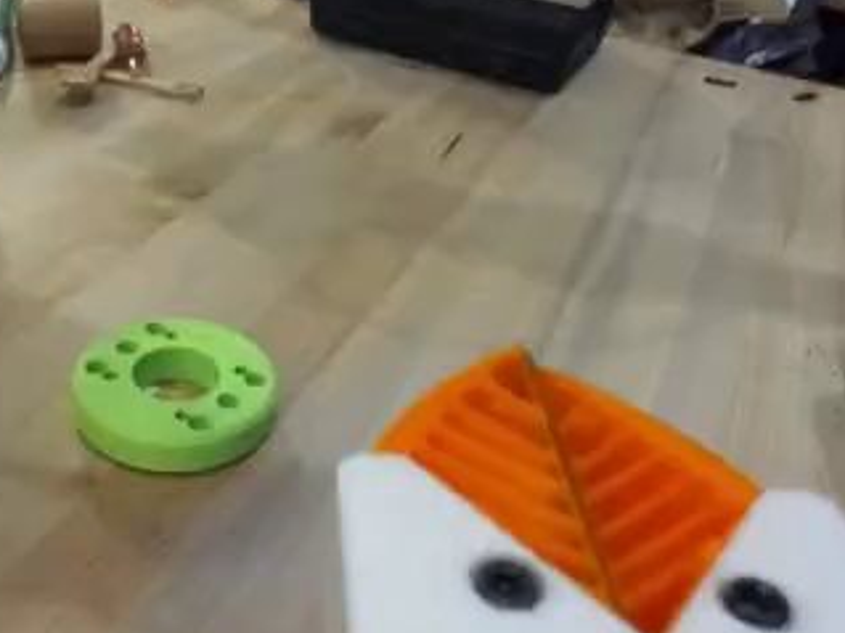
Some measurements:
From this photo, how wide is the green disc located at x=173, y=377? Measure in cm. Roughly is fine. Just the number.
8
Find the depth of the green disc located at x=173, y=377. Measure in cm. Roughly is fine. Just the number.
44
